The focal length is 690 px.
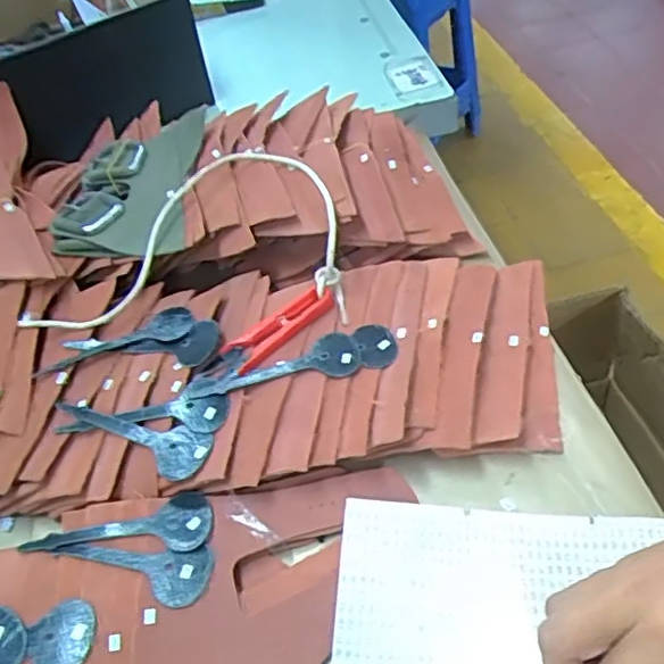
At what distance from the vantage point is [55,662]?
0.336m

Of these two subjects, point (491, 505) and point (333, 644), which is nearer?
point (333, 644)

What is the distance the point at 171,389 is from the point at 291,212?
150 mm

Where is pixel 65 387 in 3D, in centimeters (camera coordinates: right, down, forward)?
(-17.2, 3.6, 44.6)

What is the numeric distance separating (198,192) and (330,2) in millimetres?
487

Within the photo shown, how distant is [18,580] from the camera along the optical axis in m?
0.367

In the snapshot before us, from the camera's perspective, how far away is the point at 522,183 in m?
1.722

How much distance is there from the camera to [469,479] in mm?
407

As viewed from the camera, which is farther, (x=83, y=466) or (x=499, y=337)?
(x=499, y=337)

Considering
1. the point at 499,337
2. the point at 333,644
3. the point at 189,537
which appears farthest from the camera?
the point at 499,337

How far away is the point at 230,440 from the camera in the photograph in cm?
41.0

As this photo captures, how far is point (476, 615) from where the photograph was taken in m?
0.352

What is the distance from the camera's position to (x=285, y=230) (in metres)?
0.489

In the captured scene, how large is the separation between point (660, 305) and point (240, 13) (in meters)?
1.003

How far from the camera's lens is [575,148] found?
1.783 metres

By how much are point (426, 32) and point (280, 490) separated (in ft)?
4.684

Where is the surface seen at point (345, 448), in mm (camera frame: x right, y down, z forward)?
(7, 66, 391)

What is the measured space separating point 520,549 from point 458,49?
1.621 metres

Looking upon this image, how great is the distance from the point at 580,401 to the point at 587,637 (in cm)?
17.0

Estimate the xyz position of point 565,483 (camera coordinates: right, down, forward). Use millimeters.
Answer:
(134, 87, 396)

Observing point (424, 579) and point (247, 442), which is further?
point (247, 442)

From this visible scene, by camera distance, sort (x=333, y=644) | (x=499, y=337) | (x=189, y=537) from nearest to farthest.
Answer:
(x=333, y=644)
(x=189, y=537)
(x=499, y=337)

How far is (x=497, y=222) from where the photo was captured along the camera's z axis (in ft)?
5.298
